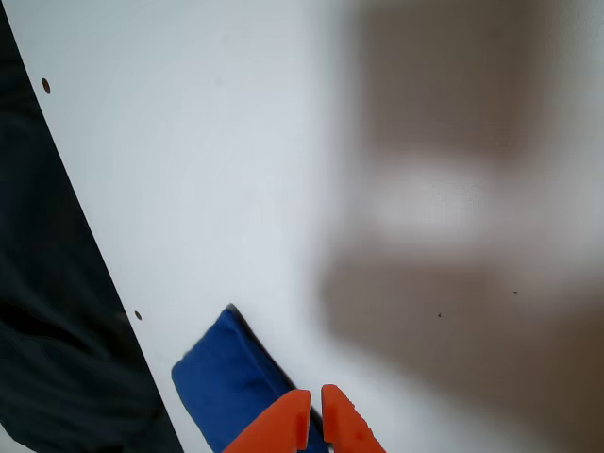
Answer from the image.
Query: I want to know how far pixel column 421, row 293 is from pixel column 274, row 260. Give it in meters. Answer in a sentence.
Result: In the real scene, pixel column 421, row 293 and pixel column 274, row 260 are separated by 0.057 meters, point to point.
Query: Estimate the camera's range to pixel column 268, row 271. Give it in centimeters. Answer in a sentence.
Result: In camera coordinates, pixel column 268, row 271 has a depth of 13.6 centimeters.
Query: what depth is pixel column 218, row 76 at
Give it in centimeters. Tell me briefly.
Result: Pixel column 218, row 76 is at a depth of 11.1 centimeters.
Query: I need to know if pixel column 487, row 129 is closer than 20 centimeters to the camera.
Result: Yep.
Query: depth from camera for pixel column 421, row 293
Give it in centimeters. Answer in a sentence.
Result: In this image, the depth of pixel column 421, row 293 is roughly 10.1 centimeters.
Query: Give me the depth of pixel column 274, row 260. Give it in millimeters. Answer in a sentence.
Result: The distance from the camera to pixel column 274, row 260 is 131 millimeters.
